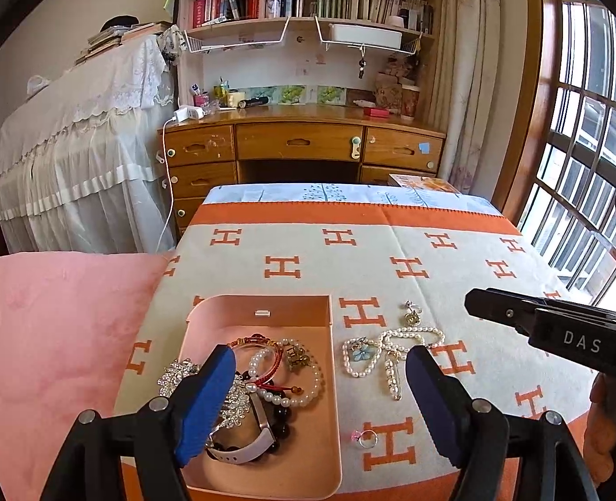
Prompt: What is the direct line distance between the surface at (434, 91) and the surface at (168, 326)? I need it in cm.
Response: 129.3 cm

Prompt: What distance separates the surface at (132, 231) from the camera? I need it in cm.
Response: 108.8 cm

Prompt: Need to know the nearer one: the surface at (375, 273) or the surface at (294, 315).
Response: the surface at (294, 315)

